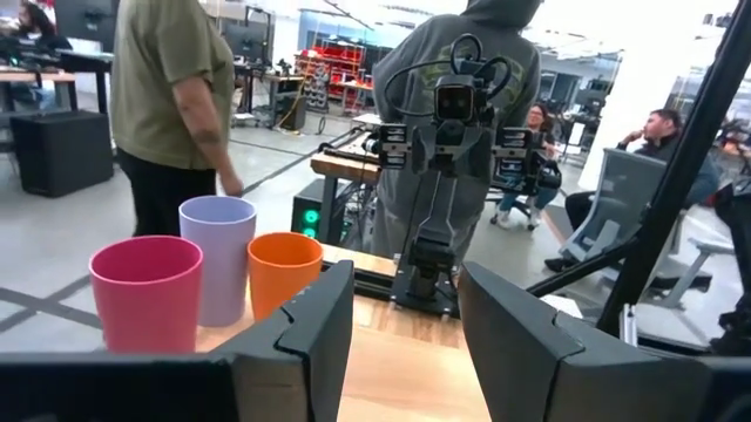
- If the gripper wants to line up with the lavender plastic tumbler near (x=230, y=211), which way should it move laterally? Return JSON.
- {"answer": "left"}
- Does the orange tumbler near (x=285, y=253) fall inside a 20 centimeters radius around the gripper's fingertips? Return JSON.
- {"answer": false}
